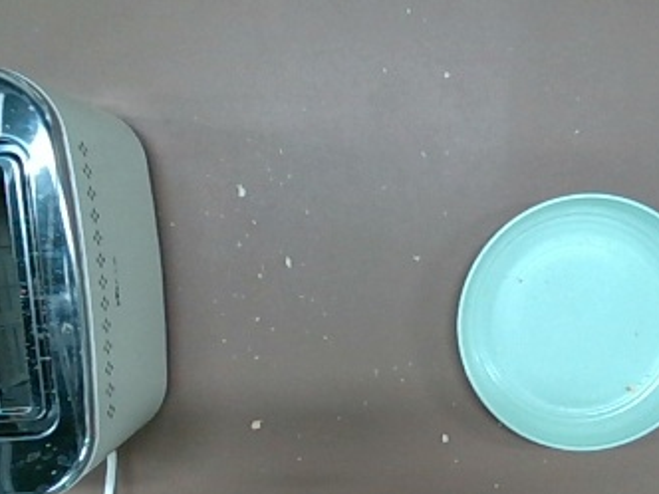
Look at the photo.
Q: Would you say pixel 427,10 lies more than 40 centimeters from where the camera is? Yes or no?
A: Yes.
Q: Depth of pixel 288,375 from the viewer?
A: 60.8 centimeters.
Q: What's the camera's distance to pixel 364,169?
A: 60.2 centimeters.
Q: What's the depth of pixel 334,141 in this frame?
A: 60.2 centimeters.
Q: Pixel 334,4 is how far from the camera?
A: 60.0 centimeters.
